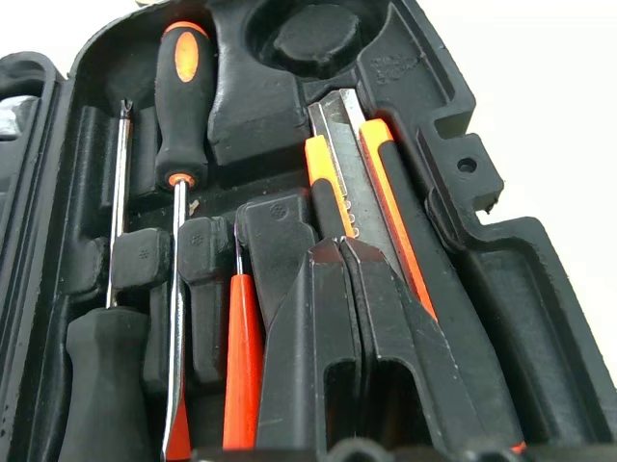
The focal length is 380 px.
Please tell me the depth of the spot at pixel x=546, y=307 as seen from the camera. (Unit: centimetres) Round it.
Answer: 9 centimetres
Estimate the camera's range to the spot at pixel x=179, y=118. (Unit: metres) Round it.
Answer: 0.14 metres
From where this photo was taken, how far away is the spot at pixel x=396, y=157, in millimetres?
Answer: 116 millimetres
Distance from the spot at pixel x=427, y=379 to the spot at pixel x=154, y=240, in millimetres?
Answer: 95 millimetres
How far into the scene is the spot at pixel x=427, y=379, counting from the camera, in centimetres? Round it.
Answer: 6 centimetres
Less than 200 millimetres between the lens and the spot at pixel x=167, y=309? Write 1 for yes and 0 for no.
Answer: 1
